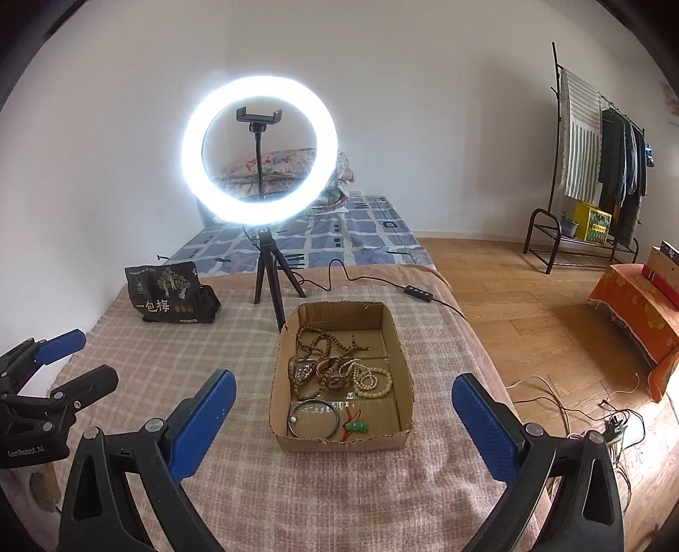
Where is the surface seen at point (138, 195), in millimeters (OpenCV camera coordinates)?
(-735, -361, 677)

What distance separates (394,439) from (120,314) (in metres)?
0.751

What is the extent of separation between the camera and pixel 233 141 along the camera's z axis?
138.3 centimetres

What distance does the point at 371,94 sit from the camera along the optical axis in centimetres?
127.3

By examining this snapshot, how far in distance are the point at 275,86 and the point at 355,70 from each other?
1.422 m

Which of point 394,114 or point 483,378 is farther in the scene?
point 394,114

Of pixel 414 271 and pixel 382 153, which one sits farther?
pixel 382 153

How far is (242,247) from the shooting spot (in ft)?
2.993

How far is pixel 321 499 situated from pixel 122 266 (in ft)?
2.880

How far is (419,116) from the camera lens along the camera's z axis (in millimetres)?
1340

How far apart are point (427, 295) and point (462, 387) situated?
50.1 cm

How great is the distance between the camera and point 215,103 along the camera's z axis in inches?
11.04

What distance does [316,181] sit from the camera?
0.401 m

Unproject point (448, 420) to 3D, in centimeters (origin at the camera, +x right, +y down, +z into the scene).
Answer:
(15.3, 17.9, 32.2)

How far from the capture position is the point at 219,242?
38.96 inches

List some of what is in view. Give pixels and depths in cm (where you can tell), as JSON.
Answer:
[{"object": "black snack bag", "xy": [166, 292], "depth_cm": 49.4}, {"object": "thin metal bangle", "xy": [314, 418]}, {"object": "checked blanket", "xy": [238, 484], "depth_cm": 24.7}, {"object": "shallow cardboard box", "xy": [279, 374], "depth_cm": 34.7}, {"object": "clothes rack", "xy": [557, 127]}, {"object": "small green pendant", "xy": [354, 427], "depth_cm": 31.6}]

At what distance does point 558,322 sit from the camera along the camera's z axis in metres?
0.944

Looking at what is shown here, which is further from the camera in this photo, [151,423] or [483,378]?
[483,378]
